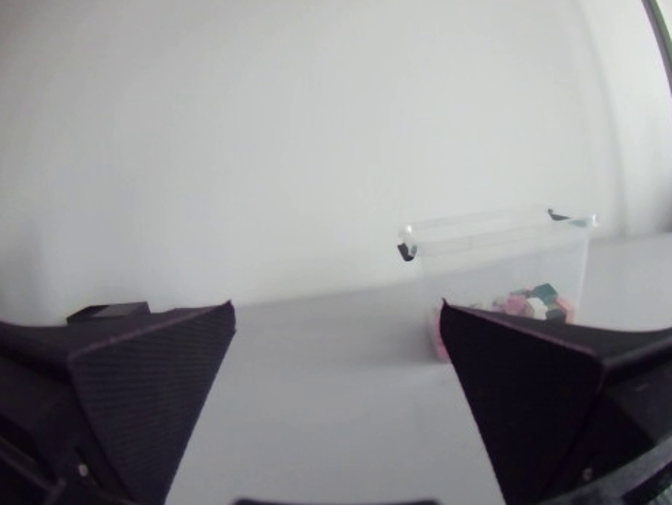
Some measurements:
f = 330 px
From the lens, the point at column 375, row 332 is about 572 mm away.
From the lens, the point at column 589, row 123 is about 742 mm away.
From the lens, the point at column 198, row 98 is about 720 mm away.
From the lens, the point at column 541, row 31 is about 686 mm away.
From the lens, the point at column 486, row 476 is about 223 mm away.
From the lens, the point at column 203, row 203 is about 773 mm away.
